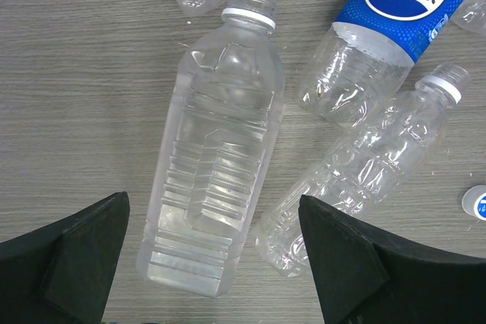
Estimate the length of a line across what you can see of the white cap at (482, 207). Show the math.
Physical span ≈ 3.2 cm
Opposite edges: (482, 185), (482, 219)
Span in pixels = 219 − 185 = 34 px
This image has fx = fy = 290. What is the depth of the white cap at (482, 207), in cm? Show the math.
Depth = focal length × physical span / span in pixels = 290 × 3.2 / 34 = 27.3 cm
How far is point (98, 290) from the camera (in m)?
0.112
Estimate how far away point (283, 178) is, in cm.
28.4
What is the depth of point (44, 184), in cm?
29.9
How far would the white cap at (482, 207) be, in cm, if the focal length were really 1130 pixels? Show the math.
Depth = focal length × physical span / span in pixels = 1130 × 3.2 / 34 = 106.4 cm
